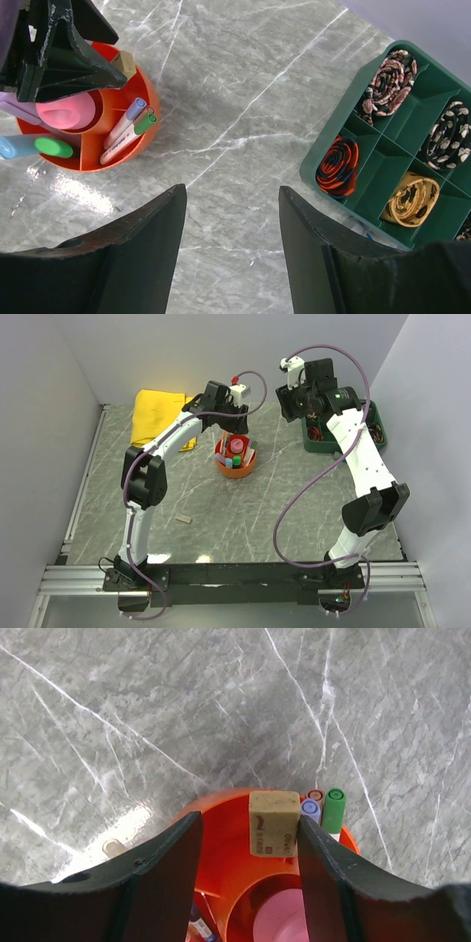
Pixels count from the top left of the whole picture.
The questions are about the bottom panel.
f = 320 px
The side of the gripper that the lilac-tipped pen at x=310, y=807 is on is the right.
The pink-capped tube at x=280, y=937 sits 14.6 cm from the camera.
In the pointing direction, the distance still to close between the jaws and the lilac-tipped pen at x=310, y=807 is 2.5 cm.
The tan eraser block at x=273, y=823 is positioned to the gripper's right.
